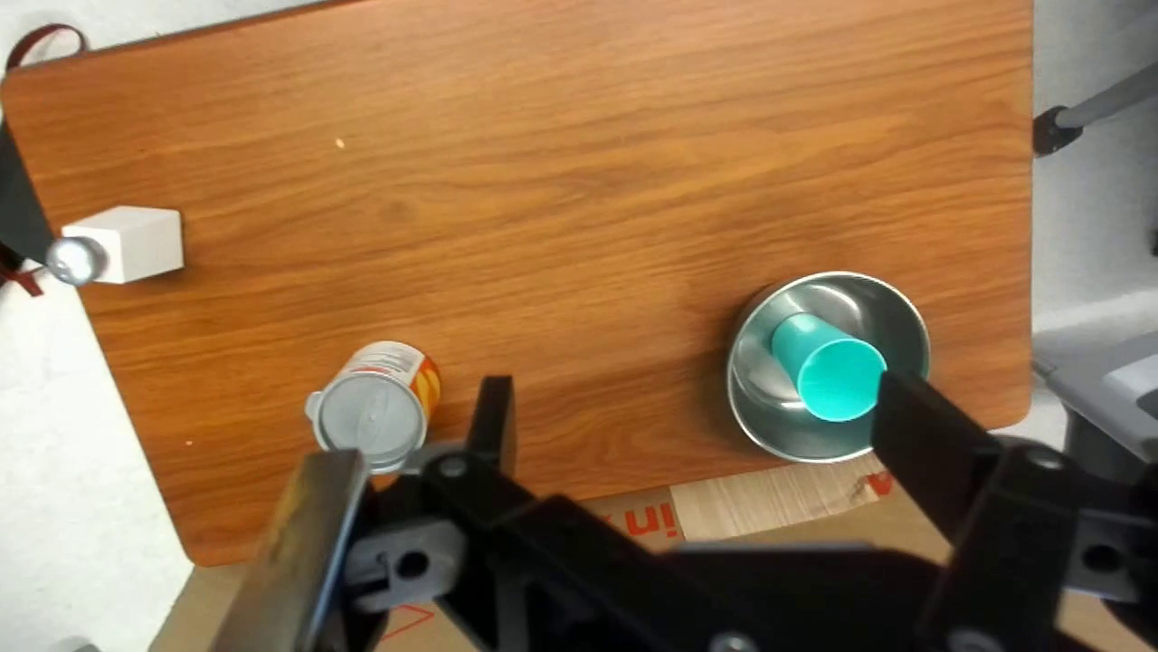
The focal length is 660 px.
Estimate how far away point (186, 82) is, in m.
0.397
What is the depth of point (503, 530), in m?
0.092
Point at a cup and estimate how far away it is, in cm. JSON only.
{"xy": [834, 365], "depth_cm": 38.4}
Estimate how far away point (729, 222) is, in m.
0.421
